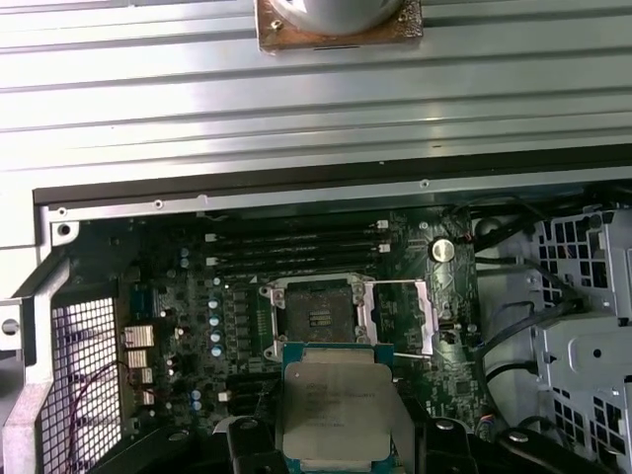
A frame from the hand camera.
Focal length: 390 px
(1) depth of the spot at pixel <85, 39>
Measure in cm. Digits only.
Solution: 37.7
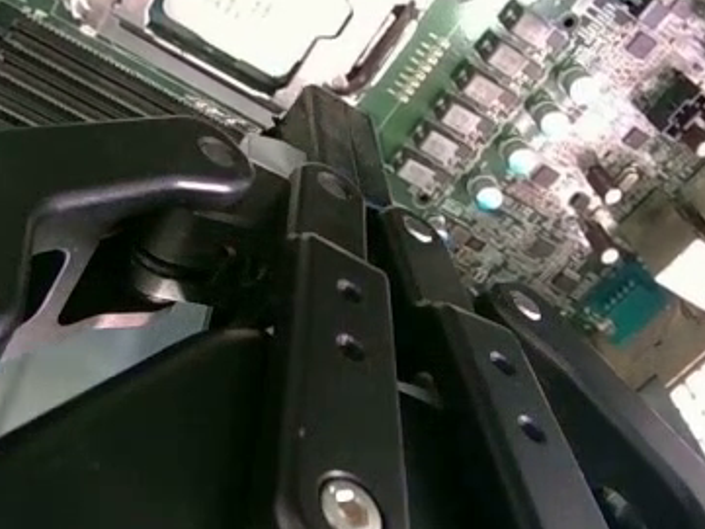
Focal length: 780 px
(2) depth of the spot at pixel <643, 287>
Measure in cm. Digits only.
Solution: 25.8
